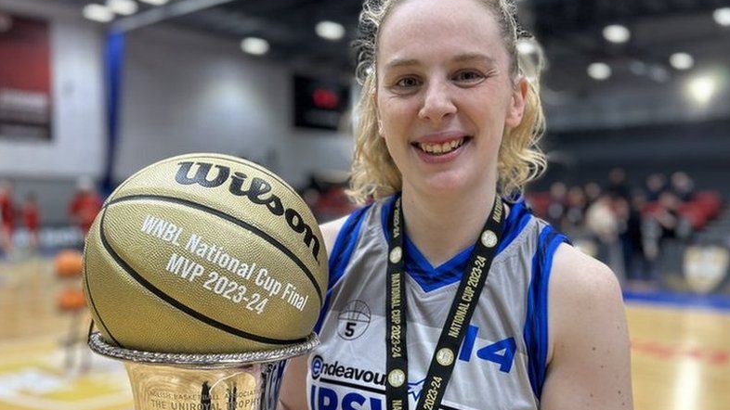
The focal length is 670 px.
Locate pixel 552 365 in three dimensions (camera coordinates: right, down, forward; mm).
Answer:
(255, 220, 904)

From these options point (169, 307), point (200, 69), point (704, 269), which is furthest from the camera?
point (200, 69)

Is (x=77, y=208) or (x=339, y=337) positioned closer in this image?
(x=339, y=337)

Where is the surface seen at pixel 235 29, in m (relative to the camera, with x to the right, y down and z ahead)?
(-2.84, -3.87, 14.77)

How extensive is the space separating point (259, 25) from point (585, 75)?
9.99m

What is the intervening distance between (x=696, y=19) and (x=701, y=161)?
13.6 ft

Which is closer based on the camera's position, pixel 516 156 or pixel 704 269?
pixel 516 156

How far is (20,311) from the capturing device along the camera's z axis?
6.56 m

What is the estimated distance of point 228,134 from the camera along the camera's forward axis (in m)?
15.7

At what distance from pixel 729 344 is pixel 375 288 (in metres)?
5.08

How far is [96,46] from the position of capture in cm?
1341

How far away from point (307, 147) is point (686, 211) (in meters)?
9.25

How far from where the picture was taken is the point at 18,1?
1229 cm

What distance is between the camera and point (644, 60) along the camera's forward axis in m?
15.8

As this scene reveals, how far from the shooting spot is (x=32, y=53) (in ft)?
40.8

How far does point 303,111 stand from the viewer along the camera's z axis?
676 inches

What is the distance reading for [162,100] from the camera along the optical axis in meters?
14.6

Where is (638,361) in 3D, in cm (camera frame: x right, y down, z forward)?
(190, 109, 458)

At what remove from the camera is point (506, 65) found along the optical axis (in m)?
0.97

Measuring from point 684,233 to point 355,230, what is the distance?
10.4 metres

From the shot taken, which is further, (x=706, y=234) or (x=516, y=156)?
(x=706, y=234)

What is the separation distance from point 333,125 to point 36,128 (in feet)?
24.5

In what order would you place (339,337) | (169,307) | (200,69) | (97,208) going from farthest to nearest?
(200,69)
(97,208)
(339,337)
(169,307)
